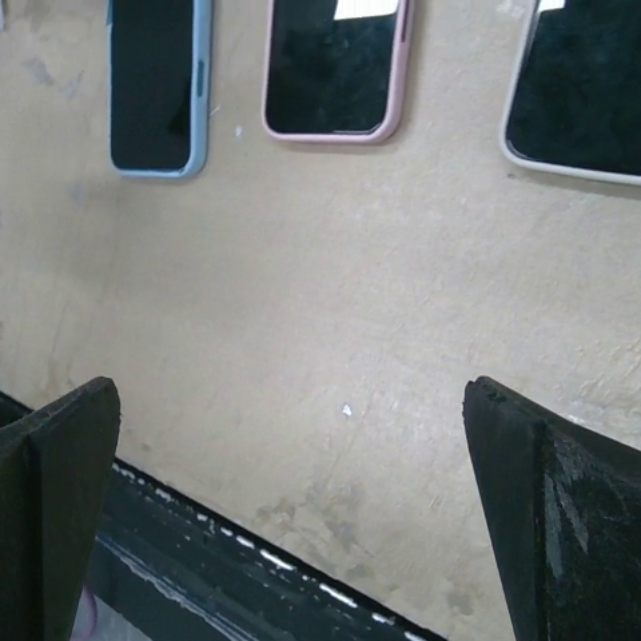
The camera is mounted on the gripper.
How far is it from the fingertips to the light blue soft phone case seen at (198, 116)? A rough figure will do. Say it as you would aloud.
twenty-three centimetres

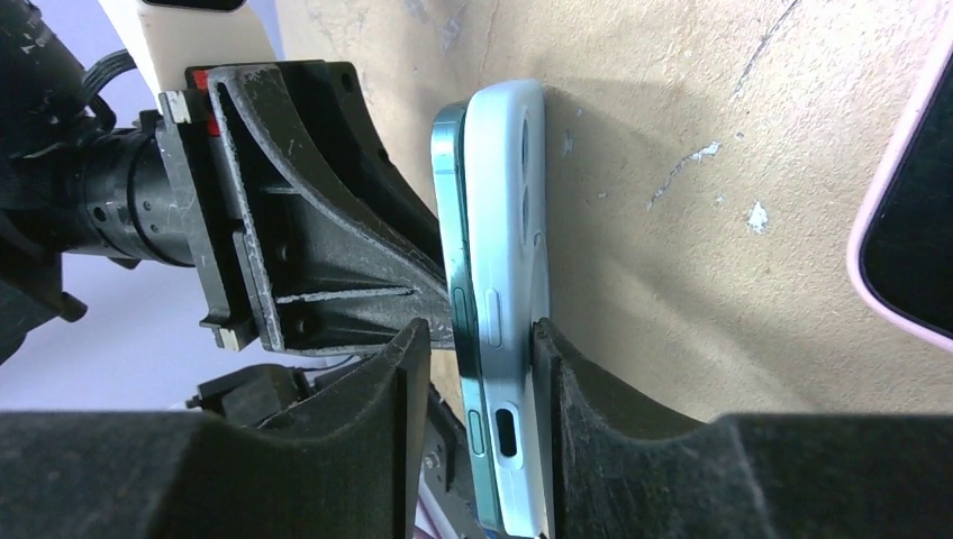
How far is it from the fingertips to the pink-cased phone seen at (922, 94)? A rough figure will do. Say it as you would aloud.
eleven centimetres

